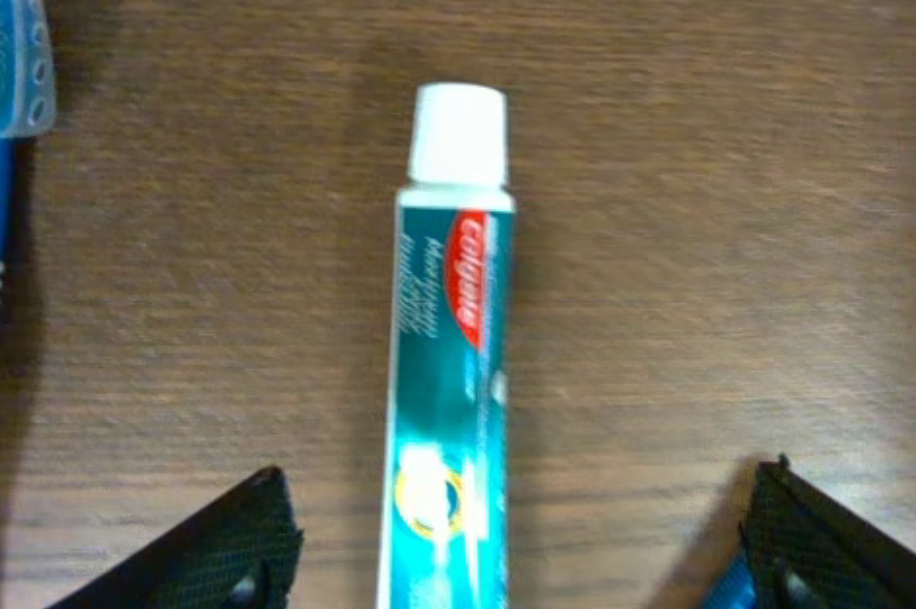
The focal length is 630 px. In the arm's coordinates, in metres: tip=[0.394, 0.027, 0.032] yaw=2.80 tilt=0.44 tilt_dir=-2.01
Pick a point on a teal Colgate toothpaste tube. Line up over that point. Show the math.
Teal Colgate toothpaste tube: pixel (443, 491)
Where the gripper would land: (514, 448)
Error right in the picture ≈ -0.013 m
Error up in the picture ≈ -0.008 m
Picture right, in the arm's axes = (cos(yaw), sin(yaw)) = (cos(2.80), sin(2.80)) = (-0.942, 0.335)
Picture up, in the arm's axes = (-sin(yaw), cos(yaw)) = (-0.335, -0.942)
Move = error right * picture right + error up * picture up = -0.013 * (-0.942, 0.335) + (-0.008) * (-0.335, -0.942) = (0.015, 0.003) m
New position = tip + move = (0.394, 0.027) + (0.015, 0.003) = (0.409, 0.030) m
Length of the move = sqrt(0.015^2 + 0.003^2) = 0.015 m
Lined up to begin with (within 0.02 m)? 0.015 < 0.02, so yes
